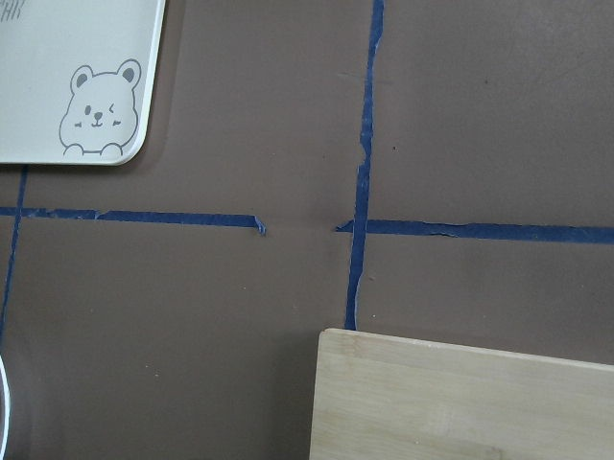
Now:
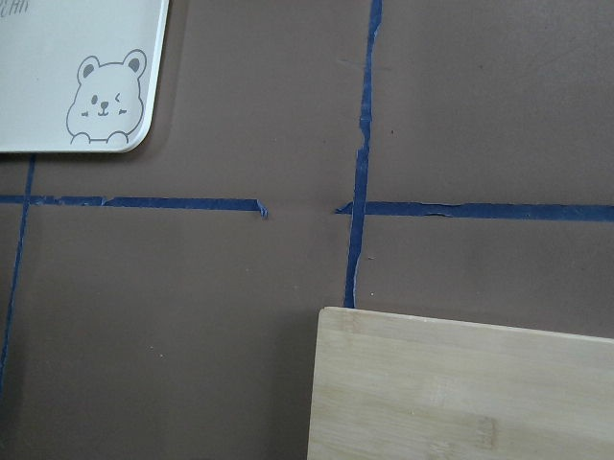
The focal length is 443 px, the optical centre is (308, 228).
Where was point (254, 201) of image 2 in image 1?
[252, 218]
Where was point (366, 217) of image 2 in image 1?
[368, 235]
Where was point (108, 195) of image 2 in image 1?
[102, 209]
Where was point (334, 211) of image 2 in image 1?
[334, 229]
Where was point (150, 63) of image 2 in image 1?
[144, 73]
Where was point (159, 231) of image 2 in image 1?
[154, 247]
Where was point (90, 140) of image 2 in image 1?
[83, 152]
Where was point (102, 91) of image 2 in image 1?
[95, 101]
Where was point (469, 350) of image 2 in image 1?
[475, 377]
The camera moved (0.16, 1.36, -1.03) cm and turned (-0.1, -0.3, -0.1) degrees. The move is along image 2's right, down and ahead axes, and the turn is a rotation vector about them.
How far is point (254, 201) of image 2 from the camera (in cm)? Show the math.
In image 1: (252, 218)
Lens distortion: small
Corrected for the turn = (252, 218) rotated by (0.1, 0.3, 0.1) degrees = (254, 217)
Disparity in y = 217 - 201 = 16 px
Pixels from centre = 217 - 228 = -11 px
Depth = (focal length · move down - pixels from centre · move ahead) / disparity = (443 · 1.36 - (-11) · (-1.03)) / 16 = (602.48 - 11.33) / 16 = 591.15 / 16 = 36.9 cm
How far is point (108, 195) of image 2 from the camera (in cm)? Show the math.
In image 1: (102, 209)
Lens distortion: small
Corrected for the turn = (102, 209) rotated by (0.1, 0.3, 0.1) degrees = (105, 208)
Disparity in y = 208 - 195 = 13 px
Pixels from centre = 208 - 228 = -20 px
Depth = (focal length · move down - pixels from centre · move ahead) / disparity = (443 · 1.36 - (-20) · (-1.03)) / 13 = (602.48 - 20.6) / 13 = 581.88 / 13 = 44.8 cm
